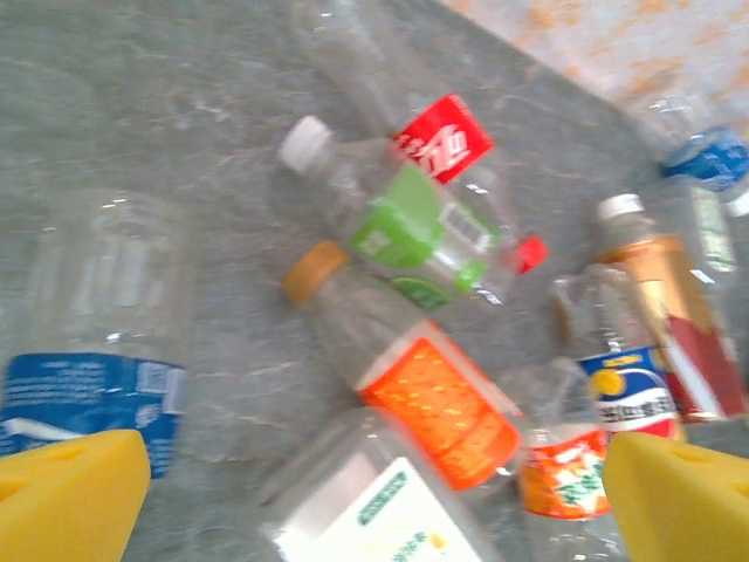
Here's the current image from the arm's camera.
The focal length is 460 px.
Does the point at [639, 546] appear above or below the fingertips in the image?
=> The point at [639, 546] appears below the fingertips in the image.
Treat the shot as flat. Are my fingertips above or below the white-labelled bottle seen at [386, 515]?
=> In the shot, the fingertips are above the white-labelled bottle seen at [386, 515].
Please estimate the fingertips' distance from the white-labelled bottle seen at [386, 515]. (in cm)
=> 13.6 centimeters.
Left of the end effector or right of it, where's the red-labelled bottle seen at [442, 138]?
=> That's right.
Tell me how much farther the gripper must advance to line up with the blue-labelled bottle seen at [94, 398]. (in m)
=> 0.063 meters or so.
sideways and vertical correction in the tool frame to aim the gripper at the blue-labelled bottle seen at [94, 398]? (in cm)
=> The alignment correction needed for the blue-labelled bottle seen at [94, 398] in the tool frame is 10.4 centimeters to the left and 4.1 centimeters down.
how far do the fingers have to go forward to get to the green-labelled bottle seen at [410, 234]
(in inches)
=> 7.0 inches along the approach axis.
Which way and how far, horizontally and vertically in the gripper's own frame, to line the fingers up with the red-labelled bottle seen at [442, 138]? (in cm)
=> Aligning the claw with the red-labelled bottle seen at [442, 138] in the gripper's frame takes 4.2 centimeters to the right and 2.7 centimeters up.
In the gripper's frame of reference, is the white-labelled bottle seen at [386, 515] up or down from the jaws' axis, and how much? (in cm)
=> The up/down offset of the white-labelled bottle seen at [386, 515] from the tool axis, in the gripper's frame, is 11.5 centimeters down.
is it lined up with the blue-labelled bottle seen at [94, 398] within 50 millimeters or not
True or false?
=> False
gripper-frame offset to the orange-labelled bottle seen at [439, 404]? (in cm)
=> Go 3.3 centimeters to the right, 8.4 centimeters down and 11.3 centimeters forward.
